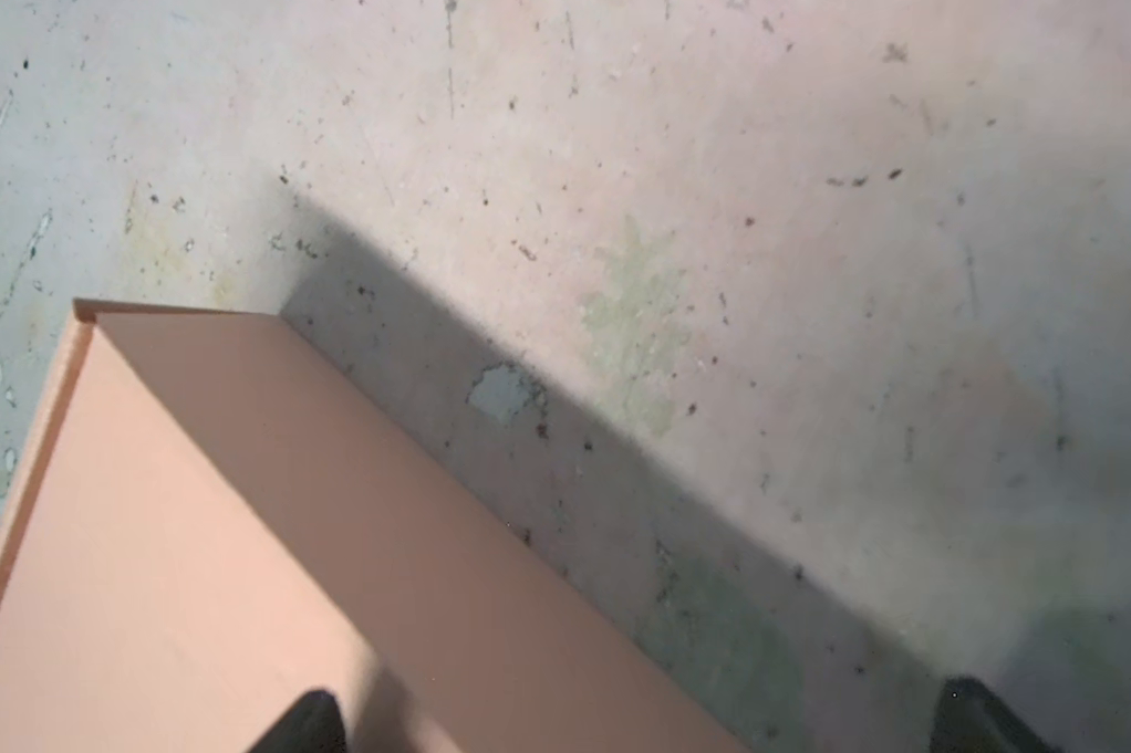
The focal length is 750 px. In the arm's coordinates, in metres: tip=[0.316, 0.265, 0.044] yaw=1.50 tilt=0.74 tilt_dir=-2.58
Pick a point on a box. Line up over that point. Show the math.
Box: at (238, 550)
Where the gripper would land: (711, 651)
Offset right in the image ≈ -0.057 m
Offset up in the image ≈ 0.017 m
Image right, in the arm's axes = (cos(yaw), sin(yaw)) = (cos(1.50), sin(1.50)) = (0.071, 0.997)
Image up, in the arm's axes = (-sin(yaw), cos(yaw)) = (-0.997, 0.071)
Move = offset right × image right + offset up × image up = -0.057 × (0.071, 0.997) + 0.017 × (-0.997, 0.071) = (-0.021, -0.056) m
New position = tip + move = (0.316, 0.265) + (-0.021, -0.056) = (0.295, 0.209) m
Length of the move = √((-0.021)² + (-0.056)²) = 0.060 m
Lined up before moving (within 0.02 m)? 0.060 ≥ 0.02, so no
